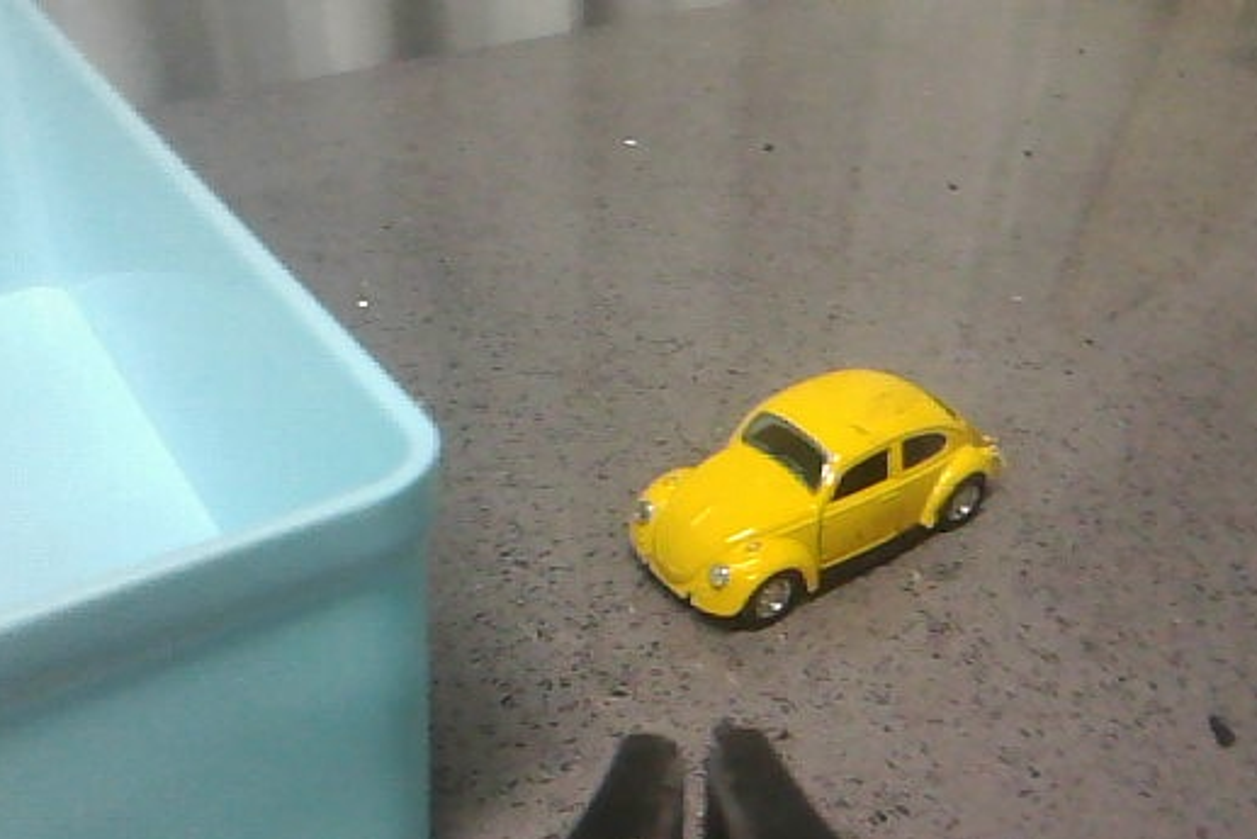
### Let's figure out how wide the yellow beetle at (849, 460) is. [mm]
I'd put it at 45 mm.

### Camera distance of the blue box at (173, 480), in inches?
That's 12.9 in.

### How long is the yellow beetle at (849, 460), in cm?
Estimated 9.2 cm.

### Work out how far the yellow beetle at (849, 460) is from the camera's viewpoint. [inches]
Maybe 11.7 in.

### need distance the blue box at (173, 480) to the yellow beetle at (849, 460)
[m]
Approximately 0.182 m.

